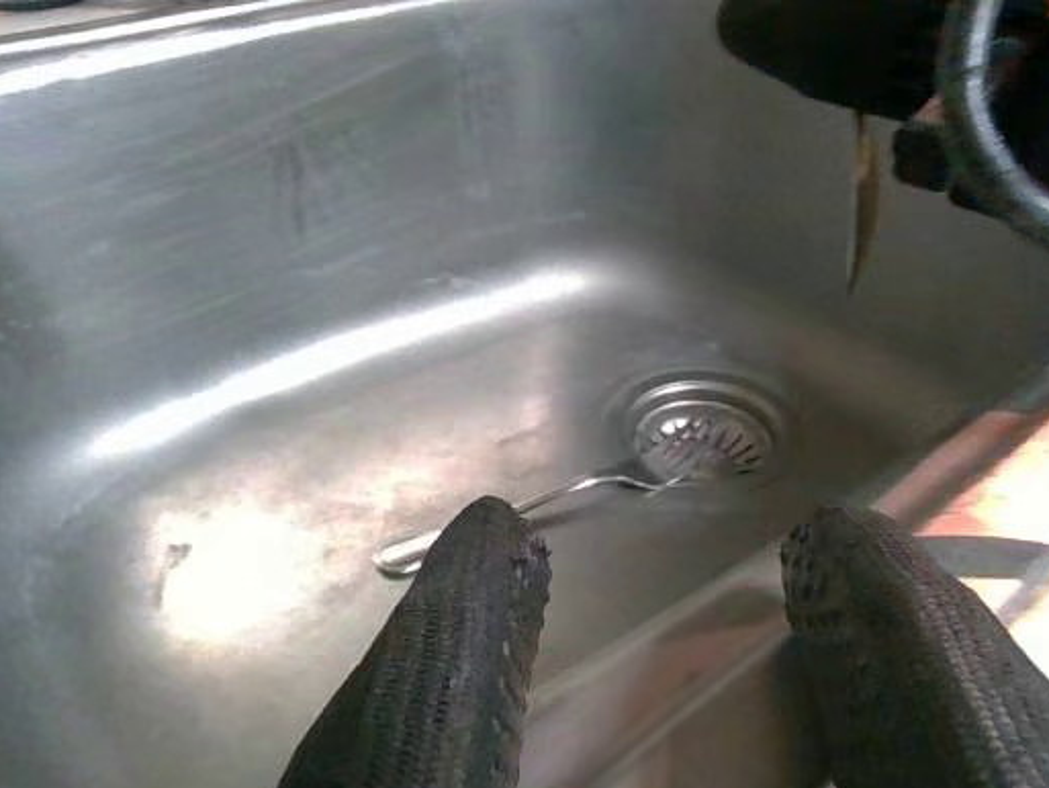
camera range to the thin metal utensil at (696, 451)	44.6 centimeters
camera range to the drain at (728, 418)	46.2 centimeters
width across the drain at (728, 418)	8.1 centimeters
